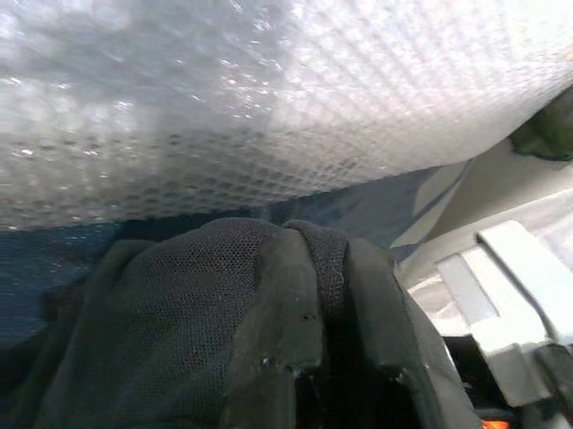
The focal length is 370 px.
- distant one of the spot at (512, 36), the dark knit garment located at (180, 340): The spot at (512, 36).
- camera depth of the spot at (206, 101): 12.9 cm.
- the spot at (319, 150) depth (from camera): 19.6 cm.
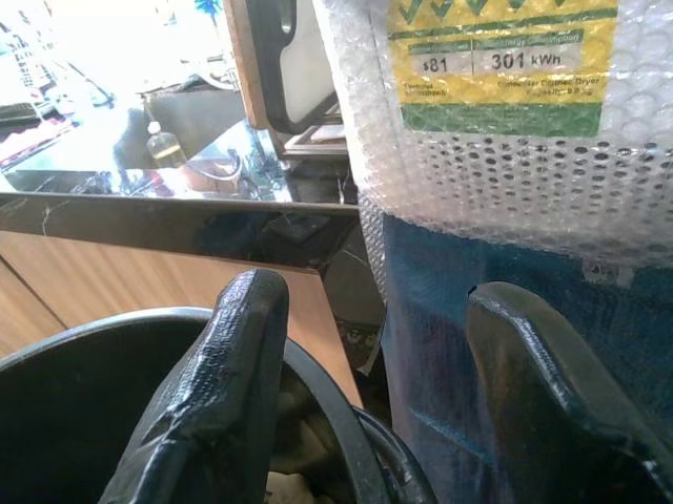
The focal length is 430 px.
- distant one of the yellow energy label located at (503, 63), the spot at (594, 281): The spot at (594, 281).
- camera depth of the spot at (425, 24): 16.4 cm.
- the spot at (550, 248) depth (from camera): 21.3 cm.
